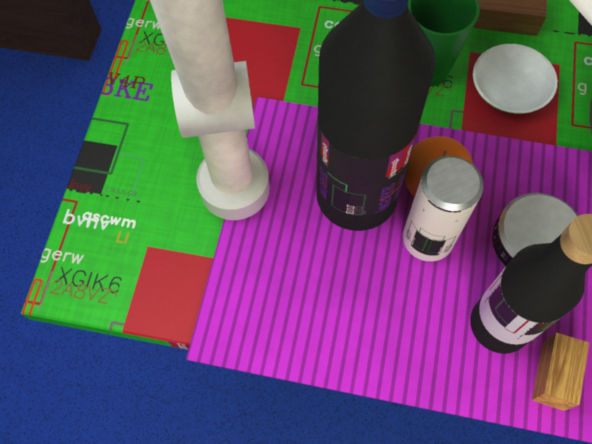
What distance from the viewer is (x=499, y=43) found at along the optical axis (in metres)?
0.795

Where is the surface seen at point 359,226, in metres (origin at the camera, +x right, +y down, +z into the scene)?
(0.065, 0.004, 0.687)

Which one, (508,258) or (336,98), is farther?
(508,258)

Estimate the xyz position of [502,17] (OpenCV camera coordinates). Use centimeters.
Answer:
(24.1, -24.0, 77.9)

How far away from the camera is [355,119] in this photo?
50.5cm

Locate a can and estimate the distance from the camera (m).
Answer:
(442, 207), 0.565 m

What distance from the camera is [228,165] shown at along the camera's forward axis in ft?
2.047

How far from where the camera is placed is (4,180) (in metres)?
1.733

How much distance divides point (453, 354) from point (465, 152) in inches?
7.92

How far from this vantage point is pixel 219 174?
2.106 feet

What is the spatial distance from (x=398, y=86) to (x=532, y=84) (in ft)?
1.166

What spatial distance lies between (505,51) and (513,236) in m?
0.243

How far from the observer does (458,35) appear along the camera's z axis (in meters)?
0.675

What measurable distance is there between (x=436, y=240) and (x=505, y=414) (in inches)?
6.88

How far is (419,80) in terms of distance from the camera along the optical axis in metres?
0.484

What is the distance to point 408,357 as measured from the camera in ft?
2.117

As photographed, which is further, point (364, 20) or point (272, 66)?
point (272, 66)

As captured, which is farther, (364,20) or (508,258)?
(508,258)

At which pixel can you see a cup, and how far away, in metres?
[445, 22], 0.744 metres
